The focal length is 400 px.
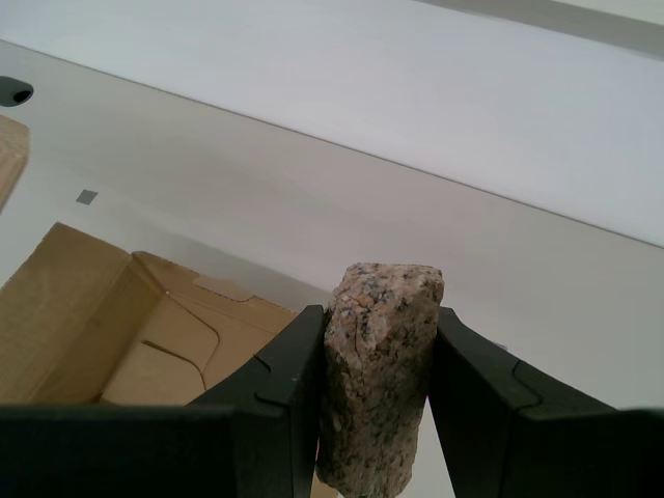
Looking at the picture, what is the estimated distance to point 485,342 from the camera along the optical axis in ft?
0.270

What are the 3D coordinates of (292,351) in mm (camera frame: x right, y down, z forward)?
(-9, 19, 78)

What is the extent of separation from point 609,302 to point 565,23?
13.95 inches

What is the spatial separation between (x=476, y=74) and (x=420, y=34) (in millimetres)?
80

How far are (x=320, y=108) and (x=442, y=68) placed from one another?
188mm

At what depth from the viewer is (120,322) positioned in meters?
0.439

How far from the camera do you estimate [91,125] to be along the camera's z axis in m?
0.638

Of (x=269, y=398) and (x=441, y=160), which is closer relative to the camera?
(x=269, y=398)

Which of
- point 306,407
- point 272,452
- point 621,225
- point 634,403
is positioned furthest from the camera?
point 621,225

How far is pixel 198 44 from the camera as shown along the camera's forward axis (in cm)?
56.7

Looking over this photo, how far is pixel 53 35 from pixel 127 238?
407mm

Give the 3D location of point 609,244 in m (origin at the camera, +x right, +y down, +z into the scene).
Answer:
(0.381, -0.011, 0.560)

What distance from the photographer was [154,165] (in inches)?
23.83

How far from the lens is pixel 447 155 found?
57.7 centimetres

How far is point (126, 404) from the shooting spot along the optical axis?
1.454 ft

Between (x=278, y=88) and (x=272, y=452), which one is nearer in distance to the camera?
(x=272, y=452)

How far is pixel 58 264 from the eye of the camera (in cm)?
36.3

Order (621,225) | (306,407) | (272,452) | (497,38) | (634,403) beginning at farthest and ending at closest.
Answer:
(621,225)
(634,403)
(497,38)
(306,407)
(272,452)

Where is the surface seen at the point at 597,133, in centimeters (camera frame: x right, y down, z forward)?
(30.7, -14.0, 47.3)

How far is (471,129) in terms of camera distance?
52.5 centimetres

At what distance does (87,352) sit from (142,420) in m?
0.444

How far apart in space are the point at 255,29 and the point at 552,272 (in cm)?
50.1

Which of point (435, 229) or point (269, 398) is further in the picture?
point (435, 229)
